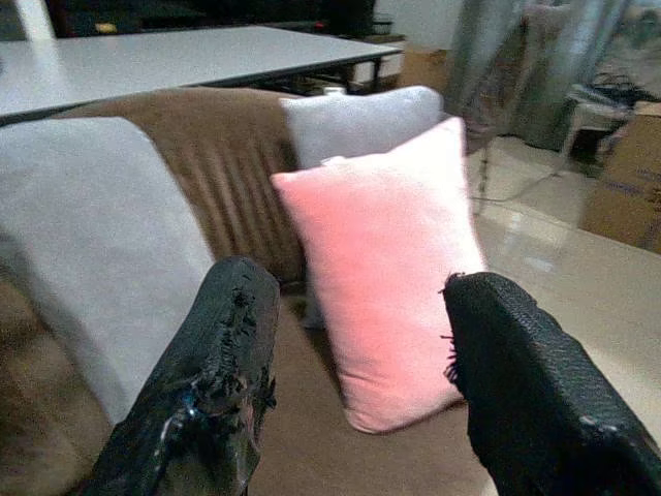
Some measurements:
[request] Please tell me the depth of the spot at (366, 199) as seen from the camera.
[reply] 584 mm.
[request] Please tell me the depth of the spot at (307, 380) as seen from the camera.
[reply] 646 mm.
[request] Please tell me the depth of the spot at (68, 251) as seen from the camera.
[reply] 502 mm.
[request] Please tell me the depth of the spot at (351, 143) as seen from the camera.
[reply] 704 mm.
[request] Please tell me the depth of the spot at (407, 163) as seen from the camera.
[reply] 608 mm.
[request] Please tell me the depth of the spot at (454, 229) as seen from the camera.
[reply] 611 mm.
